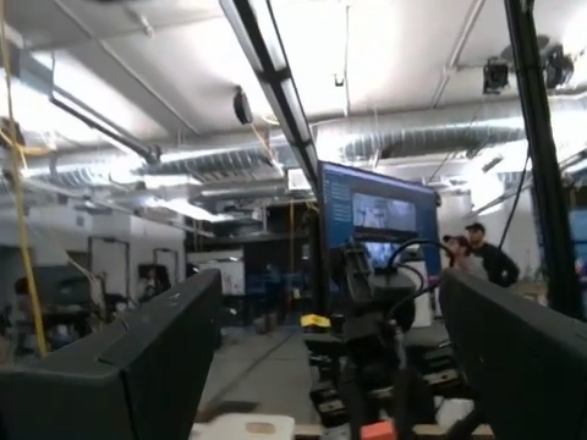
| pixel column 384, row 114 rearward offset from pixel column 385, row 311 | 3.88 metres |
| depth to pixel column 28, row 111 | 3.70 metres |
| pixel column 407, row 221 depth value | 1.47 metres |
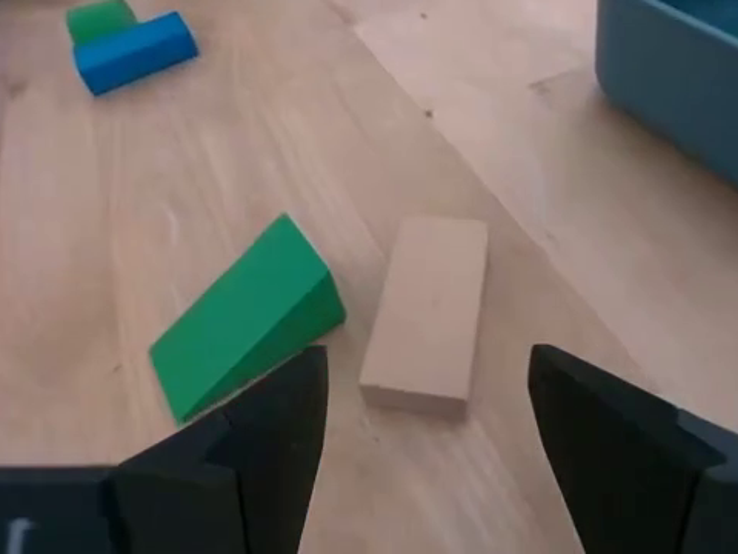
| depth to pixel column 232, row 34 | 0.28 metres |
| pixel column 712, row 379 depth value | 0.13 metres |
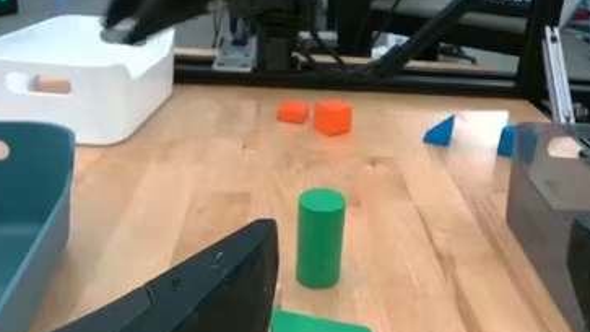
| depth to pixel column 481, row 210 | 0.44 metres |
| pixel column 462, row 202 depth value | 0.45 metres |
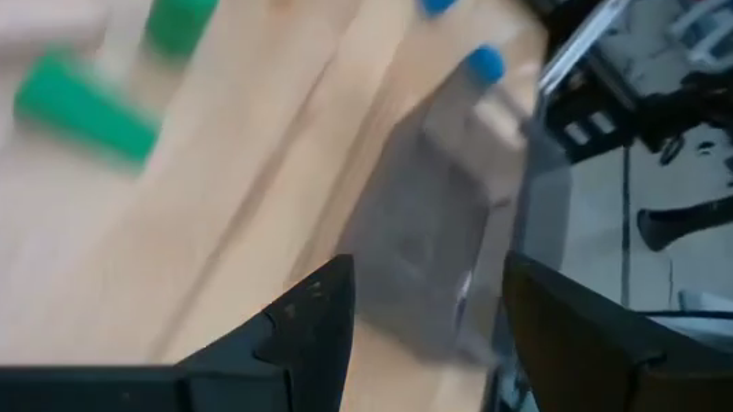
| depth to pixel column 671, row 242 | 2.57 metres |
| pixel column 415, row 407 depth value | 0.30 metres |
